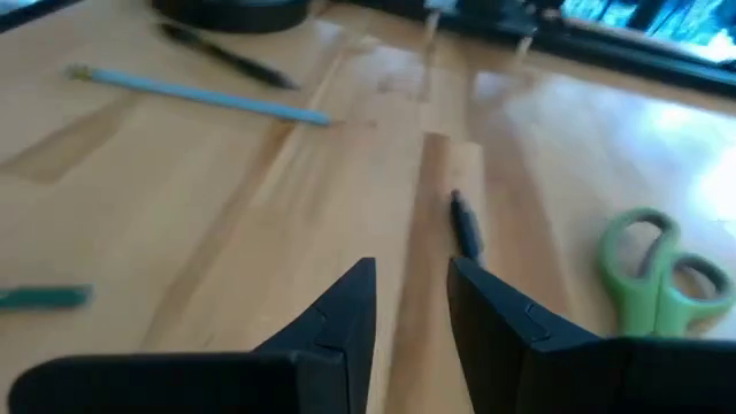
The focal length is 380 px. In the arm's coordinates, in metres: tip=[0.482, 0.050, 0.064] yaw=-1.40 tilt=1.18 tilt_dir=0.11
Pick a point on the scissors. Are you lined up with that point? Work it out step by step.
Scissors: pixel (658, 311)
Spot straight below the gripper: (375, 370)
Offset right in the image ≈ 0.144 m
Offset up in the image ≈ 0.036 m
Image right, in the arm's axes = (cos(yaw), sin(yaw)) = (cos(-1.40), sin(-1.40)) = (0.170, -0.985)
Image up, in the arm's axes = (-sin(yaw), cos(yaw)) = (0.985, 0.170)
Move = offset right × image right + offset up × image up = 0.144 × (0.170, -0.985) + 0.036 × (0.985, 0.170) = (0.060, -0.136) m
New position = tip + move = (0.482, 0.050) + (0.060, -0.136) = (0.542, -0.086) m
Distance to move = √(0.060² + (-0.136)²) = 0.149 m
Lined up (within 0.02 m)? 0.149 ≥ 0.02, so no
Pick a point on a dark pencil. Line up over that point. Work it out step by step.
Dark pencil: pixel (466, 229)
Spot straight below the gripper: (375, 370)
Offset right in the image ≈ 0.049 m
Offset up in the image ≈ 0.079 m
Image right, in the arm's axes = (cos(yaw), sin(yaw)) = (cos(-1.40), sin(-1.40)) = (0.170, -0.985)
Image up, in the arm's axes = (-sin(yaw), cos(yaw)) = (0.985, 0.170)
Move = offset right × image right + offset up × image up = 0.049 × (0.170, -0.985) + 0.079 × (0.985, 0.170) = (0.086, -0.035) m
New position = tip + move = (0.482, 0.050) + (0.086, -0.035) = (0.568, 0.015) m
Distance to move = √(0.086² + (-0.035)²) = 0.093 m
Lined up already (within 0.02 m)? 0.093 ≥ 0.02, so no
